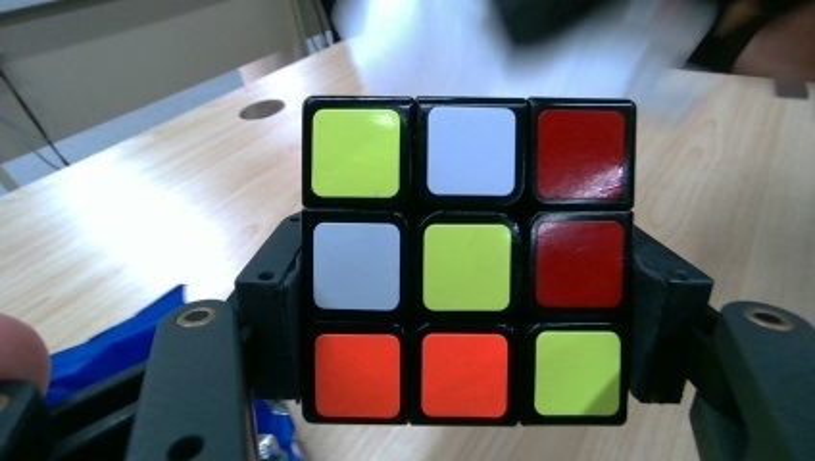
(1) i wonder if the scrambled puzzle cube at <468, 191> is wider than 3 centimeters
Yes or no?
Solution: yes
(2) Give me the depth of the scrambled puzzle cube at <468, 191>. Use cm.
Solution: about 7.7 centimeters
